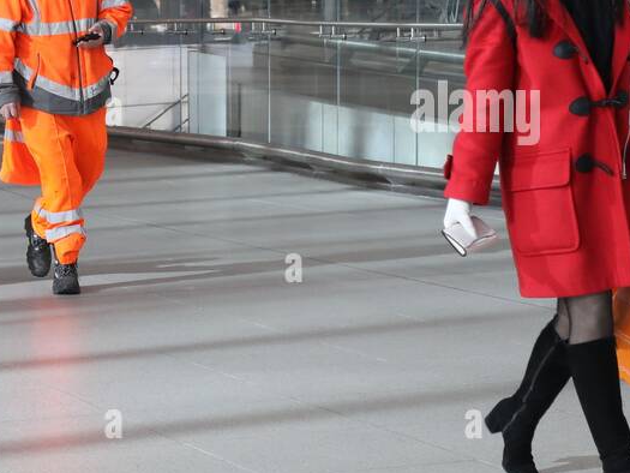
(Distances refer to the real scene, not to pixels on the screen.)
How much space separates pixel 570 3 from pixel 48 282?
4.96 meters

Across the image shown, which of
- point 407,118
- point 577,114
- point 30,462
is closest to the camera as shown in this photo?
point 577,114

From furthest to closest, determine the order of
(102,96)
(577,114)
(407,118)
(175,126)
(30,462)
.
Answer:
(175,126) → (407,118) → (102,96) → (30,462) → (577,114)

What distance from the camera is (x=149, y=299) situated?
9.09 metres

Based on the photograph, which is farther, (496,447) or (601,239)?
(496,447)

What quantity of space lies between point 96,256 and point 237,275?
1138 millimetres

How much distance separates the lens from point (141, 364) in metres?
7.59

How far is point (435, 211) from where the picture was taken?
1198cm

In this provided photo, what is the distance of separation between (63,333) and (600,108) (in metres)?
3.69

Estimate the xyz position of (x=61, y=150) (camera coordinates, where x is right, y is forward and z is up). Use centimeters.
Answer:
(-115, 932, 39)

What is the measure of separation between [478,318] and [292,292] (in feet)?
3.82

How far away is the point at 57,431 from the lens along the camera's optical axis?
6471 mm

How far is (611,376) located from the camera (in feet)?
17.0

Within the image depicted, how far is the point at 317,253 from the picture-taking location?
34.0 feet

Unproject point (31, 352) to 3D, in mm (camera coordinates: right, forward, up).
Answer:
(-1083, 7887, -443)

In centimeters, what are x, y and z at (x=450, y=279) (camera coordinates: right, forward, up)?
(63, 942, -20)

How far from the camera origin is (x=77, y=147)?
31.0 ft

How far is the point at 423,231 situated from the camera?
11180 mm

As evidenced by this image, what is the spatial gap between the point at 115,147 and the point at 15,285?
7.25 metres

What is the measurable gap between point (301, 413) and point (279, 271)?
10.5 ft

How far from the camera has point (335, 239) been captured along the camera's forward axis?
10915mm

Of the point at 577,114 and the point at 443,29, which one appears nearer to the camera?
the point at 577,114

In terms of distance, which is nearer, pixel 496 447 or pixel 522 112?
pixel 522 112
